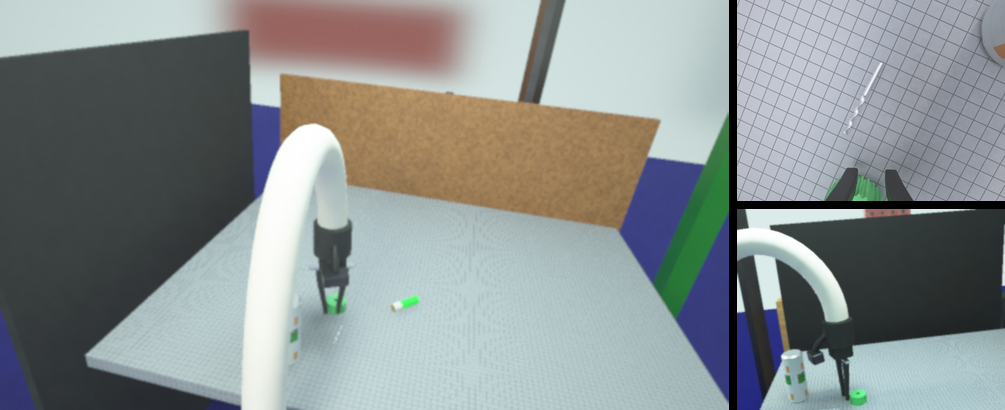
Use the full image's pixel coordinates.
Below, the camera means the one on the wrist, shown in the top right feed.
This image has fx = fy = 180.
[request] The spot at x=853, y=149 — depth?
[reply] That's 13.6cm.
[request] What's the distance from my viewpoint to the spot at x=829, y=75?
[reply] About 13.2cm.
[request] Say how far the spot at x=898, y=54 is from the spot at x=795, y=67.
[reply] 7.5cm or so.
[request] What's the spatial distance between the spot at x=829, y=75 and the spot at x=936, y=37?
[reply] That's roughly 7.9cm.
